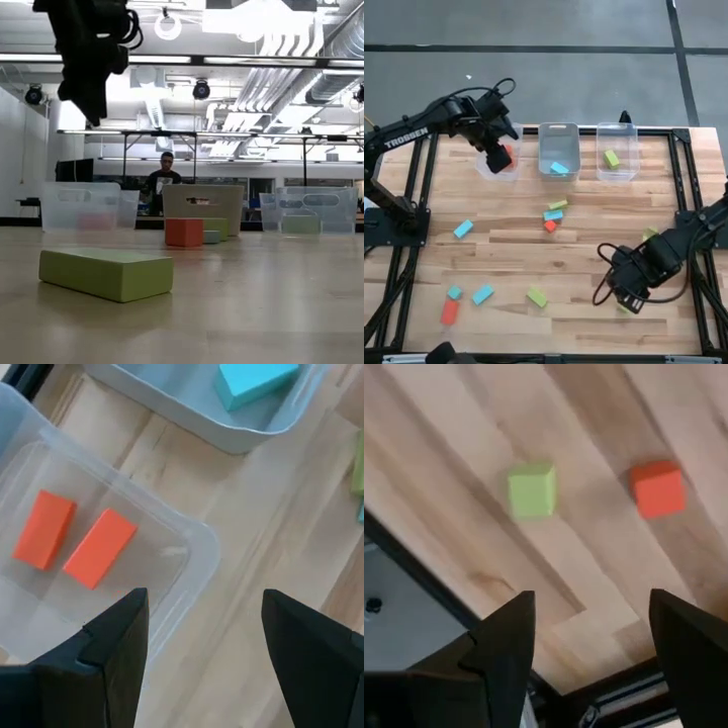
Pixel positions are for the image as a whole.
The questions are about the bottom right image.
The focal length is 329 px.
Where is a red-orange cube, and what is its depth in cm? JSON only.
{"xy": [657, 488], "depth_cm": 21.6}
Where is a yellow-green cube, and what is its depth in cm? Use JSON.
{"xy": [534, 489], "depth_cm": 22.1}
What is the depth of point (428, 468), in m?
0.250
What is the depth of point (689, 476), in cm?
24.1
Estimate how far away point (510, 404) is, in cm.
22.5
